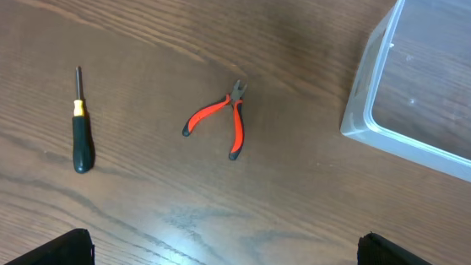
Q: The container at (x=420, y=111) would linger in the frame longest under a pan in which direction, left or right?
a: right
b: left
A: a
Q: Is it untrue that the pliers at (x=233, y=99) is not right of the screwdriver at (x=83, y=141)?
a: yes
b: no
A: a
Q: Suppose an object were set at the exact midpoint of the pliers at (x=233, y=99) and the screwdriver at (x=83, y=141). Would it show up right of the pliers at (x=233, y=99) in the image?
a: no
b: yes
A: a
